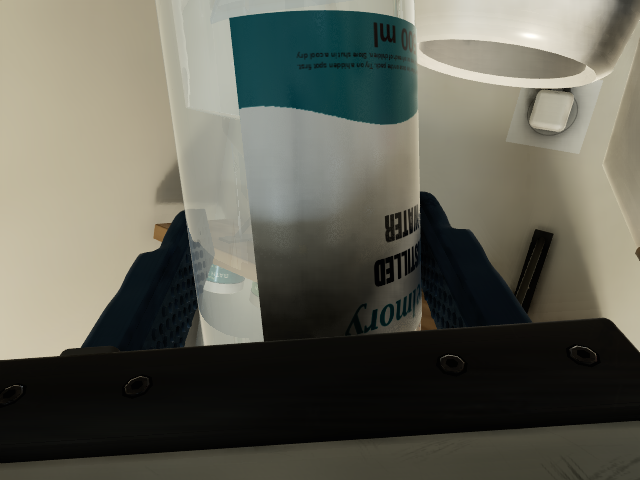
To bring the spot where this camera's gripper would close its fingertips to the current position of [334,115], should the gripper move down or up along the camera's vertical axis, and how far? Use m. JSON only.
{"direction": "up", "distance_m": 0.023}

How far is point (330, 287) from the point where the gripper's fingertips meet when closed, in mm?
58

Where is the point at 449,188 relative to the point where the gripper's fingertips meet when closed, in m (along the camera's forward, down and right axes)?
(0.394, -0.059, 0.169)

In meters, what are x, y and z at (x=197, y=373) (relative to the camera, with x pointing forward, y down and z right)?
(0.072, 0.022, -0.020)

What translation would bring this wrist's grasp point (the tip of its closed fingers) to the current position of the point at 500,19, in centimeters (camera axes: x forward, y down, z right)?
(2.4, -8.8, 8.2)

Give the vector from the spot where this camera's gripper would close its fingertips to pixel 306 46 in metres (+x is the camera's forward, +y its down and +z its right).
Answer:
(-0.068, -0.036, 0.002)

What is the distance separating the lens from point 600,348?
71 mm

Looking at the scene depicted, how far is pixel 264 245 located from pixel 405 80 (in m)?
0.06

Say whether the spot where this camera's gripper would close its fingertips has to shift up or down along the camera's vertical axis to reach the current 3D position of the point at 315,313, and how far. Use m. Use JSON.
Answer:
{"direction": "down", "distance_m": 0.024}

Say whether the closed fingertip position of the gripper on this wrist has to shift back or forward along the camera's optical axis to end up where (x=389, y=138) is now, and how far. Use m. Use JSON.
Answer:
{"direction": "back", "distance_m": 0.055}

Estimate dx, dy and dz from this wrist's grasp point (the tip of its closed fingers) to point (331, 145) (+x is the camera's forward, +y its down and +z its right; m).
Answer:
(-0.062, -0.016, 0.008)

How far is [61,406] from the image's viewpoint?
0.224 feet

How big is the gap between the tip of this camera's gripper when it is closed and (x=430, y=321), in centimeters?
32.8

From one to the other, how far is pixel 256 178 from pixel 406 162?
4.0 cm

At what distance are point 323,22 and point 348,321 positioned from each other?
0.07 metres

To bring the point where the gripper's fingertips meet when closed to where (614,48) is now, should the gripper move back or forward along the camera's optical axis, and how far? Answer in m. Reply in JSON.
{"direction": "forward", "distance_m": 0.035}

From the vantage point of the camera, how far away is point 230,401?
67mm

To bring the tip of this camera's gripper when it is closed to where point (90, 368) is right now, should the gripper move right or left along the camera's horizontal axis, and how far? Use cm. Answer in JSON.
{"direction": "left", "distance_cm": 3.4}

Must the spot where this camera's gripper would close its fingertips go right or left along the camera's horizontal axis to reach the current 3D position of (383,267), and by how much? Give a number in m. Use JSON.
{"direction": "right", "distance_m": 0.021}

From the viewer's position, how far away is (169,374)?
0.238 feet
